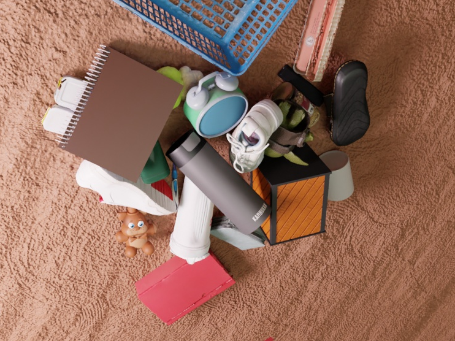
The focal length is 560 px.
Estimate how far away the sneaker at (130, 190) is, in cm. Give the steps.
Edge pixels: (75, 177), (176, 203)
Real size across the view ≈ 22.3 cm
Apparent size = √((176 − 75)² + (203 − 177)²) = 104 px
Depth = focal length × real size ÷ apparent size = 560 × 22.3 ÷ 104 = 120.1 cm
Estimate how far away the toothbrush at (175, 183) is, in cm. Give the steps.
Edge pixels: (175, 164), (176, 204)
Real size across the view ≈ 8.9 cm
Apparent size = √((176 − 175)² + (204 − 164)²) = 40 px
Depth = focal length × real size ÷ apparent size = 560 × 8.9 ÷ 40 = 124.6 cm
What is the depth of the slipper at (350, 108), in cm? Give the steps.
Edge pixels: (344, 62), (349, 144)
Real size across the view ≈ 18.3 cm
Apparent size = √((349 − 344)² + (144 − 62)²) = 82 px
Depth = focal length × real size ÷ apparent size = 560 × 18.3 ÷ 82 = 125.0 cm
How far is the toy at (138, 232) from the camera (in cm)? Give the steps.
Edge pixels: (131, 207), (131, 257)
Real size across the view ≈ 11.3 cm
Apparent size = 257 − 207 = 50 px
Depth = focal length × real size ÷ apparent size = 560 × 11.3 ÷ 50 = 126.6 cm
